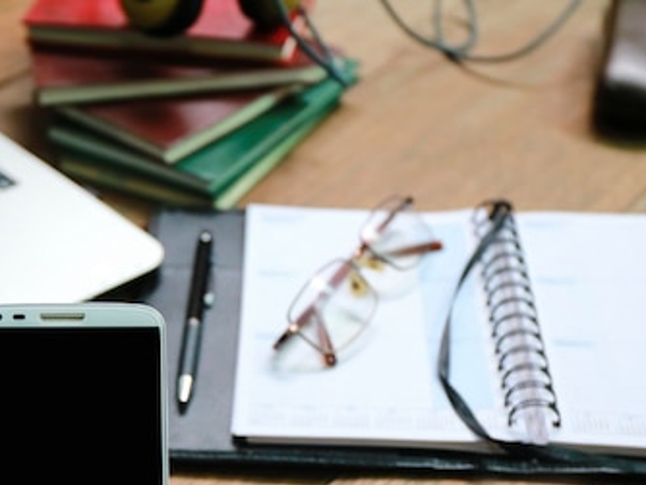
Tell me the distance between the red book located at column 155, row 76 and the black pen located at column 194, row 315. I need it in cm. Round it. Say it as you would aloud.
Eighteen centimetres
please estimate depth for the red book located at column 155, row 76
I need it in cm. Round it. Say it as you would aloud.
Eighty-four centimetres
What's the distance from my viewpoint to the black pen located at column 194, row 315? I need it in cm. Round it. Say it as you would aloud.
Seventy-three centimetres
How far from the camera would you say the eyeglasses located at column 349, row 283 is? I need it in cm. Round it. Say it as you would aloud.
Seventy-five centimetres
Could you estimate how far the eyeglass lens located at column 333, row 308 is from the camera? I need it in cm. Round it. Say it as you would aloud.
Seventy-three centimetres
